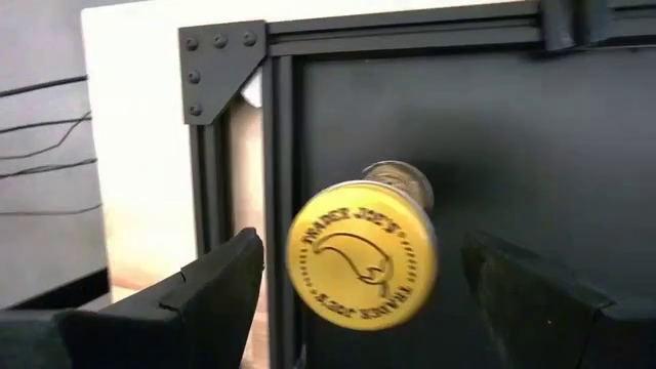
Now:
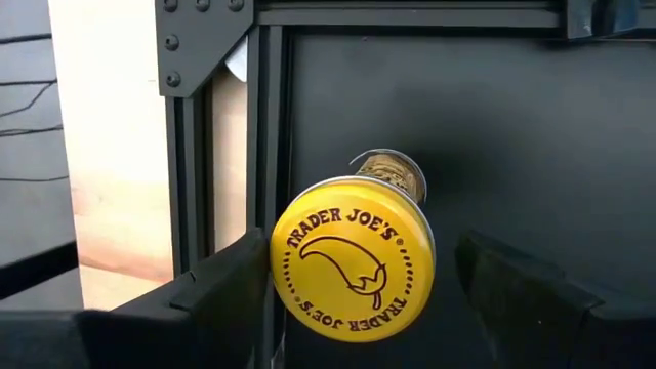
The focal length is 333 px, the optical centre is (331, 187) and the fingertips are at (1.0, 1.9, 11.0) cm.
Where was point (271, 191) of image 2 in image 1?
[287, 205]
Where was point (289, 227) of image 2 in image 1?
[304, 226]
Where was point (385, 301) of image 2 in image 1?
[392, 290]
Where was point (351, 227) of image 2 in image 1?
[358, 224]
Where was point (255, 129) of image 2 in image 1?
[270, 150]
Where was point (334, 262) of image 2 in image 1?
[345, 256]
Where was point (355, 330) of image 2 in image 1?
[366, 318]
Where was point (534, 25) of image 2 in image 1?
[520, 40]
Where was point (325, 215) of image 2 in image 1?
[335, 214]
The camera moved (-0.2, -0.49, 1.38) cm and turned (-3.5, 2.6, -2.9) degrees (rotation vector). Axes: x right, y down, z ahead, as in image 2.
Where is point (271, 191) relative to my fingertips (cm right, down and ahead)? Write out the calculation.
Match in image 1: (287, 205)
Lens distortion: small
Corrected for the turn = (287, 205) rotated by (3.5, -2.6, 2.9) degrees = (271, 182)
Shift in y = 182 − 191 = -9 px, too small to triangulate
Depth ≈ 19.7 cm
Right of the camera = (x − centre x) × depth ÷ focal length = (271 − 331) × 19.7 ÷ 333 = -3.5 cm
Down from the camera = (y − centre y) × depth ÷ focal length = (191 − 187) × 19.7 ÷ 333 = 0.2 cm
From the fingertips = (right, down, depth) − fingertips = (-3.5, 0.2, 19.7) − (1.0, 1.9, 11.0) = (-4.5, -1.7, 8.7) cm
Between the fingers? no
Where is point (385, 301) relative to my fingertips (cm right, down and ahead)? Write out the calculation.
Match in image 1: (392, 290)
Lens distortion: small
Corrected for the turn = (392, 290) rotated by (3.5, -2.6, 2.9) degrees = (371, 270)
Shift in y = 270 − 301 = -31 px
Pixels from centre = 270 − 187 = 83 px
Depth = (focal length × move down − pixels from centre × move ahead) ÷ shift = (333 × (-0.49) − 83 × 1.38) ÷ (-31) = (-163.17 − 114.54) ÷ (-31) = -277.71 ÷ (-31) = 9.0 cm
Right of the camera = (x − centre x) × depth ÷ focal length = (385 − 331) × 9.0 ÷ 333 = 1.5 cm
Down from the camera = (y − centre y) × depth ÷ focal length = (301 − 187) × 9.0 ÷ 333 = 3.1 cm
From the fingertips = (right, down, depth) − fingertips = (1.5, 3.1, 9.0) − (1.0, 1.9, 11.0) = (0.5, 1.2, -2.0) cm
Between the fingers? yes
